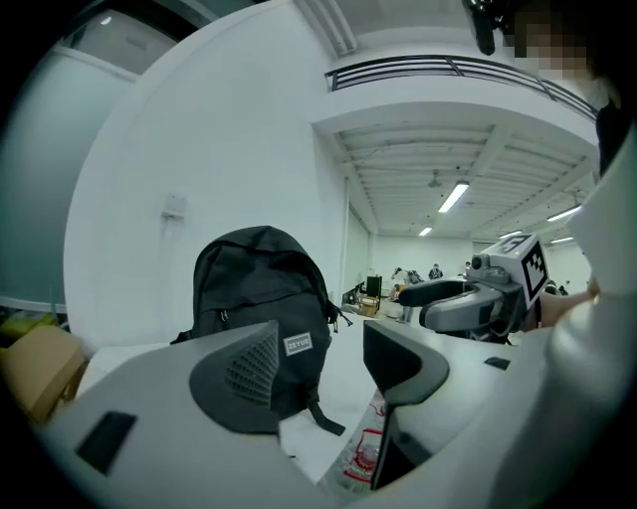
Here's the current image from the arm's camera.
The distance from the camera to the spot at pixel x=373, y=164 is 6.9 feet.
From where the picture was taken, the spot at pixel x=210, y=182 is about 1.7 feet away.
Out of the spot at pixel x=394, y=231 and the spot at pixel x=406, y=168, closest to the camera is the spot at pixel x=406, y=168.
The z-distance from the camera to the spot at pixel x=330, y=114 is 3.6 feet.
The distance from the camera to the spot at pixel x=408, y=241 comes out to 14.1 feet.
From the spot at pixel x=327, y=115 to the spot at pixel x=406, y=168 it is 5.2 feet.
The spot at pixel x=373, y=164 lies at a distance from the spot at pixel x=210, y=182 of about 7.6 feet.
